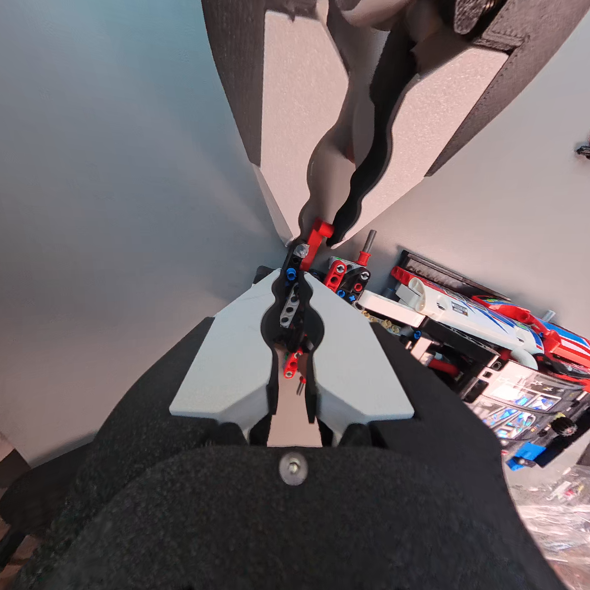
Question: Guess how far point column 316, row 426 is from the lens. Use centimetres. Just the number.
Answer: 23.7

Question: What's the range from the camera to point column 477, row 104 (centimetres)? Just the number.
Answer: 7.9

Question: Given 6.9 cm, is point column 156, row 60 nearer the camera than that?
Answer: Nope.

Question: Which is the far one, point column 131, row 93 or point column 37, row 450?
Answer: point column 37, row 450

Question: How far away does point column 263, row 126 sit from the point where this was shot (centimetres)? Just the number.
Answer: 8.0

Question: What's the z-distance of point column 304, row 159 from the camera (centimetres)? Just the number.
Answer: 9.0

